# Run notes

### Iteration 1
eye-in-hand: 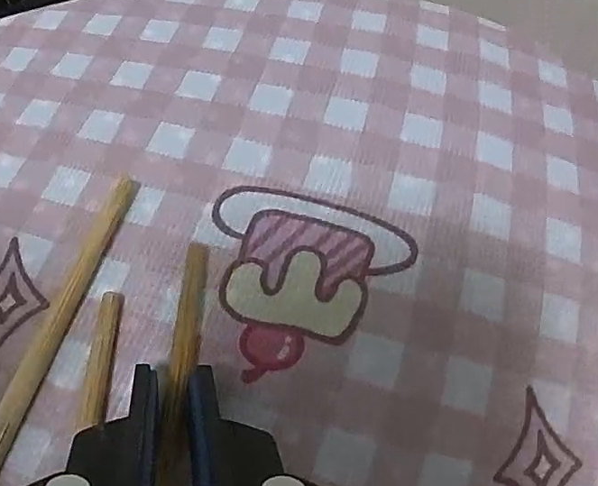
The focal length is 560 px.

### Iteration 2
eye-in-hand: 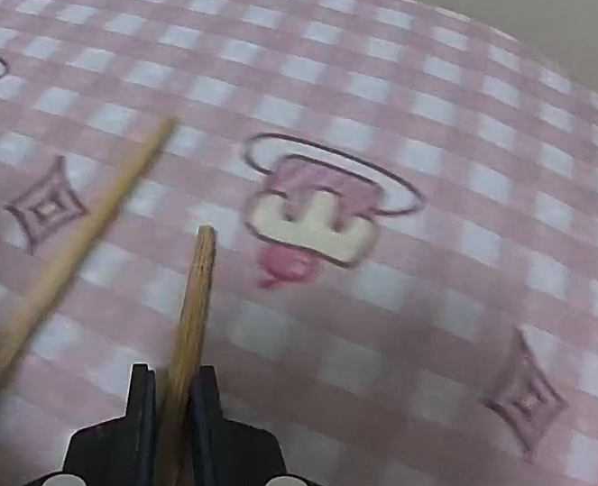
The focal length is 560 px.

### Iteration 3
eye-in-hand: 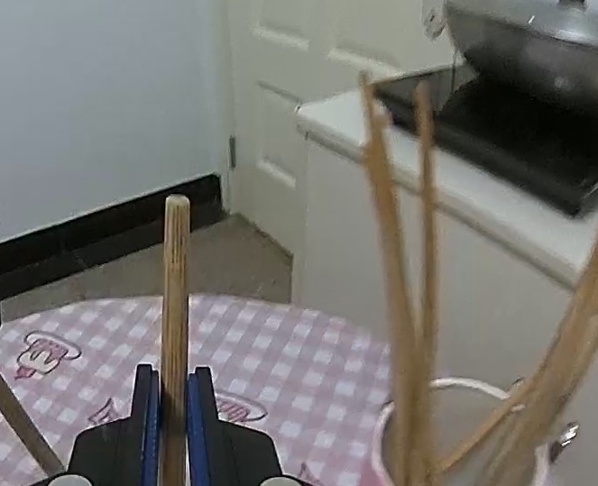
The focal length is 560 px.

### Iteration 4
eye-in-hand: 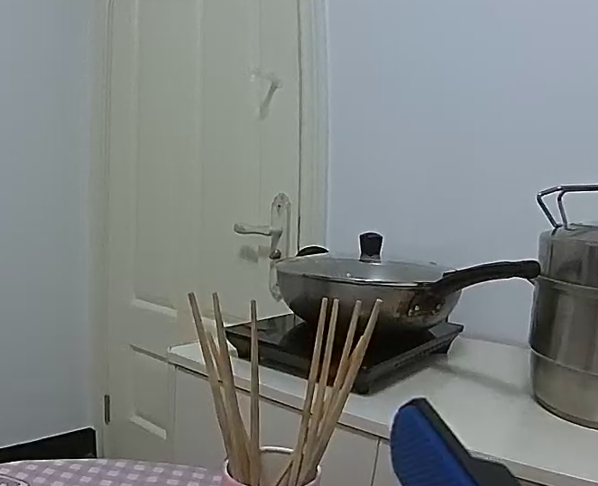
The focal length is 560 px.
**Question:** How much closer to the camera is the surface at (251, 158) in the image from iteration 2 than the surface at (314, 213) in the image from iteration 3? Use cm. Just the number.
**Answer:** 50.9

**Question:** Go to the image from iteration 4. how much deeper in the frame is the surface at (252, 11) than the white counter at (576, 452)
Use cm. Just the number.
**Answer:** 83.1

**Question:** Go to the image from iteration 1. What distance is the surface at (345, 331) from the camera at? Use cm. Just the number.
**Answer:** 13.4

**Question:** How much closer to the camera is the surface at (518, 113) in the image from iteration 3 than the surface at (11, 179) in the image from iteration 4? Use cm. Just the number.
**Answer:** 108.4

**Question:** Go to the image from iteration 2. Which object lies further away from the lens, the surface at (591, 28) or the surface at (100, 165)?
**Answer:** surface at (591, 28)

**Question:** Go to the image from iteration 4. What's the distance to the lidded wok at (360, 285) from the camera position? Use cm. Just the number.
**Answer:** 78.8

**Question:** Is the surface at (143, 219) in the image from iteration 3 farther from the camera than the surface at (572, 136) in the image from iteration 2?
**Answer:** Yep.

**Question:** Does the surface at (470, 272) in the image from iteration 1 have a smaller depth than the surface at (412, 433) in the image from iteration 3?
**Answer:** Yep.

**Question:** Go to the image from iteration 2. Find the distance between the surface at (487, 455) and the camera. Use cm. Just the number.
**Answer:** 12.5

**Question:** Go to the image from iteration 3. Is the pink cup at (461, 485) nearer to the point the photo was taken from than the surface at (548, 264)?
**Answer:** Yep.

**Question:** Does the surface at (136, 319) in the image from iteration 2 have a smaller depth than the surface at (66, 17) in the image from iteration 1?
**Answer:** Yep.

